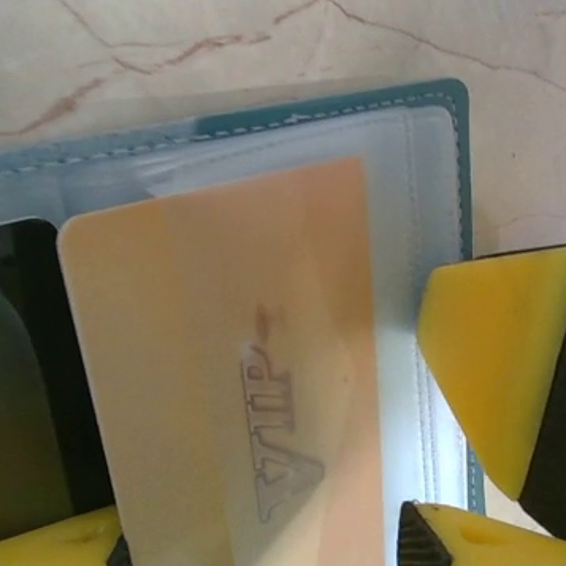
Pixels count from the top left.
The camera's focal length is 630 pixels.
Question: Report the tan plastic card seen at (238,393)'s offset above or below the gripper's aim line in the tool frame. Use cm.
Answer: 2 up

